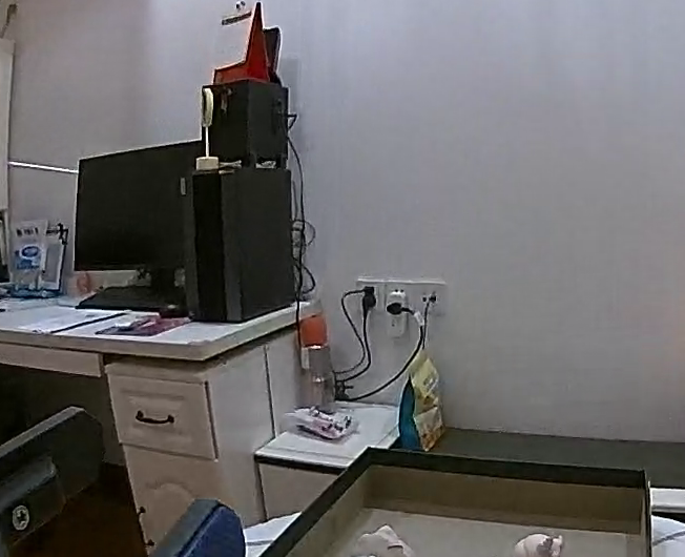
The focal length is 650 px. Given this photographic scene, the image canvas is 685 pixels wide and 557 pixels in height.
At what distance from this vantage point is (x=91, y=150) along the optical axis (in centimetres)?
211.7

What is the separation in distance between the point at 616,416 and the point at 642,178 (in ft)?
1.93

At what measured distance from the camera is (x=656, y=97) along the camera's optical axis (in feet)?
4.42

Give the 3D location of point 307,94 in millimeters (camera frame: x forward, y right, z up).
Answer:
(1734, -112, 501)

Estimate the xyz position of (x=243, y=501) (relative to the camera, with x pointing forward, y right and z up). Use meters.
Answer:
(1.419, -0.245, -0.499)

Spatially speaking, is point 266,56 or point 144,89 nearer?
point 266,56

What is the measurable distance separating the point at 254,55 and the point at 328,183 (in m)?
0.40

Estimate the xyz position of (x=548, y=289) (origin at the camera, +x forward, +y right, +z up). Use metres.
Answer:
(1.499, 0.493, -0.025)

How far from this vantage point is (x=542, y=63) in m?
1.46

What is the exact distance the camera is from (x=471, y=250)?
1.57 meters

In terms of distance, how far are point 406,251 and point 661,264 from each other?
0.64 metres

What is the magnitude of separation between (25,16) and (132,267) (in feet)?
4.33

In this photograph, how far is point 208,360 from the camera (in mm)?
1362

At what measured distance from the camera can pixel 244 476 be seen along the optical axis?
4.710 ft

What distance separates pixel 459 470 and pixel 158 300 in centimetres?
136.1

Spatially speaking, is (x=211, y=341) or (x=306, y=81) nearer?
(x=211, y=341)

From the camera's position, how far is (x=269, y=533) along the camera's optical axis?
56.8 centimetres

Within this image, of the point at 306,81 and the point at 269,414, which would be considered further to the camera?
the point at 306,81

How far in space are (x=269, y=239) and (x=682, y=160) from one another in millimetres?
1014

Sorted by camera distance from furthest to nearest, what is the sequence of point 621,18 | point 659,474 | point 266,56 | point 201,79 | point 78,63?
point 78,63 > point 201,79 > point 266,56 > point 621,18 > point 659,474

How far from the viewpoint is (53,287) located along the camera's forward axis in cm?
218.2

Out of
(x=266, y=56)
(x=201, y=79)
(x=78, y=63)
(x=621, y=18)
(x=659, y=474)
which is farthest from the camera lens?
(x=78, y=63)

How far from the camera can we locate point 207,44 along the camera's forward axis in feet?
6.14
